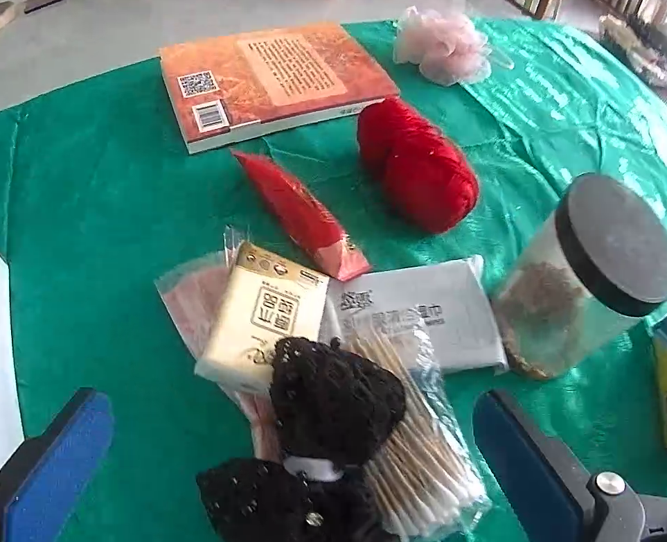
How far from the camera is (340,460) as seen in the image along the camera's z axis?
0.173 m

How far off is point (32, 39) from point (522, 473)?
87.36 inches

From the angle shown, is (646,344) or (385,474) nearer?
(385,474)

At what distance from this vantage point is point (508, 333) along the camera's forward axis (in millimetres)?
258

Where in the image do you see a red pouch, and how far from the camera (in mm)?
[299, 214], 275 mm

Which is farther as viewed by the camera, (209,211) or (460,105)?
(460,105)

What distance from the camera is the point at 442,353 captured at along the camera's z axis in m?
0.245

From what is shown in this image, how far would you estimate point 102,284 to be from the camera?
261mm

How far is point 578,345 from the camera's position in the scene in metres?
0.211

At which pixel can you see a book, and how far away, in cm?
[278, 75], 35.7 cm

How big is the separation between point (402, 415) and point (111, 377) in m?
0.172

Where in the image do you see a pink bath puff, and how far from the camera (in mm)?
(441, 44), 381 mm

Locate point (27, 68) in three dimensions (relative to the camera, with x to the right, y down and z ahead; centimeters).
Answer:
(-122.4, -83.4, 126.0)

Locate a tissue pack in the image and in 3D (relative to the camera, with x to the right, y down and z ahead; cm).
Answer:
(264, 319), at (-3.3, 2.4, 20.3)

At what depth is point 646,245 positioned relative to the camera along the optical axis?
7.11 inches

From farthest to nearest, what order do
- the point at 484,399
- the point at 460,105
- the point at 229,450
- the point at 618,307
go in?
the point at 460,105 → the point at 229,450 → the point at 618,307 → the point at 484,399

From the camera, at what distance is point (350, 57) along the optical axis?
38.5cm

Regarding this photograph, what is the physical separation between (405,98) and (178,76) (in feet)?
0.718

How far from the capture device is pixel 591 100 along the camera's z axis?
1.505 feet

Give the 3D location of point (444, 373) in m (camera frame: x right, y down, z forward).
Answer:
(0.066, 0.060, 0.242)

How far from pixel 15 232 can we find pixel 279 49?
11.75 inches

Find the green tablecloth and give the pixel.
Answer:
(91, 179)

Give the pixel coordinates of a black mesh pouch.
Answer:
(320, 449)
